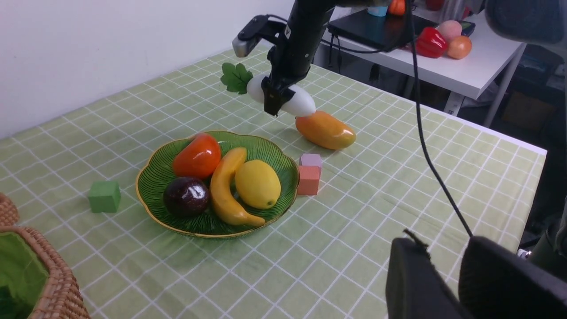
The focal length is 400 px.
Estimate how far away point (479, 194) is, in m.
0.707
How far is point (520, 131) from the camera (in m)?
2.198
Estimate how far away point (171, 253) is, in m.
0.555
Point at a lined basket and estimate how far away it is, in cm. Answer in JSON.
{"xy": [60, 304], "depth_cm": 36.1}
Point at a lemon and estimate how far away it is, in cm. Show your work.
Position in the image: (257, 180)
Opposite edges: (246, 162), (270, 207)
Apparent size = sqrt((270 - 246)^2 + (207 - 162)^2) = 51 px
Real size: about 7.9 cm
Depth = focal length * real size / apparent size = 400 * 7.9 / 51 = 62.0 cm
